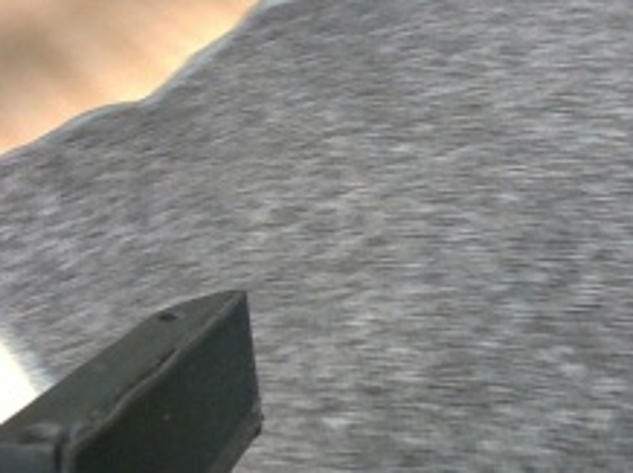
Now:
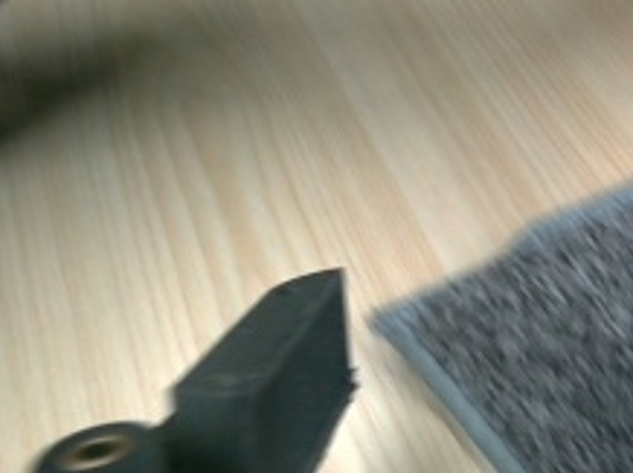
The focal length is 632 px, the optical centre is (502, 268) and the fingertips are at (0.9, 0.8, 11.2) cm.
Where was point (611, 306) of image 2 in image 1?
[65, 209]
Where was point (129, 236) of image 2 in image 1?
out of view
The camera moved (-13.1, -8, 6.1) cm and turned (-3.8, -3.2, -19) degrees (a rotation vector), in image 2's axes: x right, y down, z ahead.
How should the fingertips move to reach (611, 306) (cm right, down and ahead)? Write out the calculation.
Match in image 1: (65, 209)
Lens distortion: small
Corrected for the turn = (65, 209) rotated by (3.8, 3.2, 19) degrees = (157, 39)
Disparity in x = 157 - 611 = -454 px
Pixels from centre = 157 - 502 = -345 px
Depth = (focal length · move right - pixels from centre · move ahead) / disparity = (632 · (-13.1) - (-345) · 6.1) / (-454) = (-8279.2 - (-2104.5)) / (-454) = -6174.7 / (-454) = 13.6 cm
Right of the camera = (x - centre x) · depth / focal length = (611 - 502) · 13.6 / 632 = 2.3 cm
Down from the camera = (y - centre y) · depth / focal length = (306 - 268) · 13.6 / 632 = 0.8 cm
Offset = (right, down, depth) - fingertips = (2.3, 0.8, 13.6) - (0.9, 0.8, 11.2) = (1.4, 0.0, 2.4) cm
Between the fingers? no
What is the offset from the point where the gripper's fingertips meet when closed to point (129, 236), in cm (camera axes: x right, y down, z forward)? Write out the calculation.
Match in image 1: out of view, so can't triangulate
Depth by eye ≈ 14.3 cm
Right of the camera = (x - centre x) · depth / focal length = (129 - 502) · 14.3 / 632 = -8.4 cm
Down from the camera = (y - centre y) · depth / focal length = (236 - 268) · 14.3 / 632 = -0.7 cm
Offset = (right, down, depth) - fingertips = (-8.4, -0.7, 14.3) - (0.9, 0.8, 11.2) = (-9.3, -1.5, 3.1) cm
Between the fingers? no
